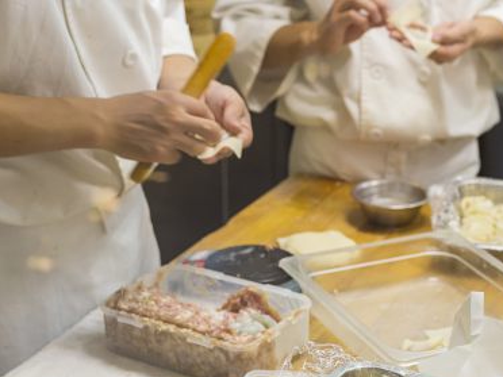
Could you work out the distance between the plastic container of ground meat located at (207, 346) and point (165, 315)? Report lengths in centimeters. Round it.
~8 centimeters
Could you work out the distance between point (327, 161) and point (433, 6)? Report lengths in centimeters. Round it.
~31 centimeters
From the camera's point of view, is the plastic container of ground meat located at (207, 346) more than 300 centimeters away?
no
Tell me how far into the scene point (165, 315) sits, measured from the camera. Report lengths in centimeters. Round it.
~176 centimeters
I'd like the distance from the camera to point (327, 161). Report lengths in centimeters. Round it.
~245 centimeters
